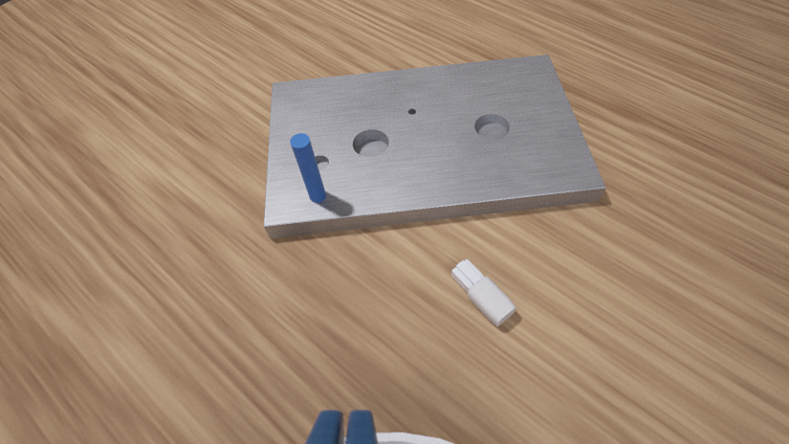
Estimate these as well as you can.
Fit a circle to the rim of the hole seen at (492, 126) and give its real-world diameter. 0.9 in
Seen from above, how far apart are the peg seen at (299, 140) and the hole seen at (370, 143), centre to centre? 2.1 in
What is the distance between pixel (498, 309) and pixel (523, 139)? 4.7 in
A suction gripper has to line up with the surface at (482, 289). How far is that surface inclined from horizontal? 1 degree
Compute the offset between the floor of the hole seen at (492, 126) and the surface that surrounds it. 0.3 in
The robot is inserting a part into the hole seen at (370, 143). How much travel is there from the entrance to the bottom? 0.4 in
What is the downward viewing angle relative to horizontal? 58 degrees
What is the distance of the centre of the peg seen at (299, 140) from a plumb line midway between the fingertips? 6.0 in
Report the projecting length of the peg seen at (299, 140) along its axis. 2.0 in
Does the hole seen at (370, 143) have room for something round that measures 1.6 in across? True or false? false
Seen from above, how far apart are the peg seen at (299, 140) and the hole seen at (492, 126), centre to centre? 4.9 in
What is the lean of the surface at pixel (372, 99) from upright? 90 degrees
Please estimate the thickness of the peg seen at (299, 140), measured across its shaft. 0.4 in
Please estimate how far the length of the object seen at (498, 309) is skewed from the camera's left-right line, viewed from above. 53 degrees
